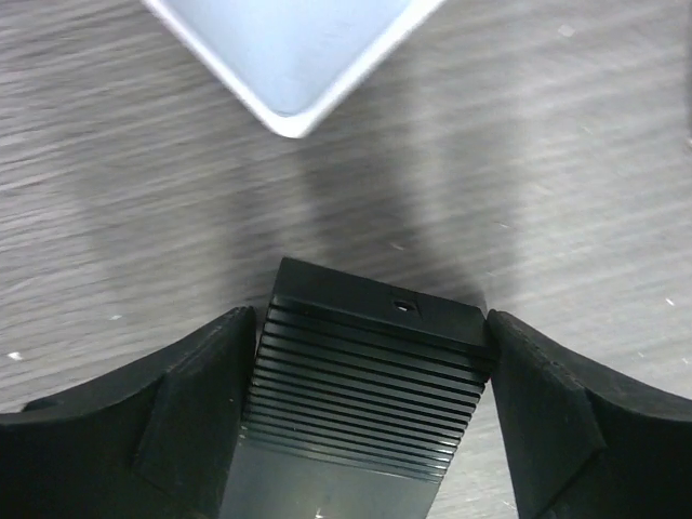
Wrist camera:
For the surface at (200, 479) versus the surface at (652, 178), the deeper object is the surface at (652, 178).
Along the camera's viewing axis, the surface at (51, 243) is 145 mm out.
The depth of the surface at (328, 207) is 141 mm.
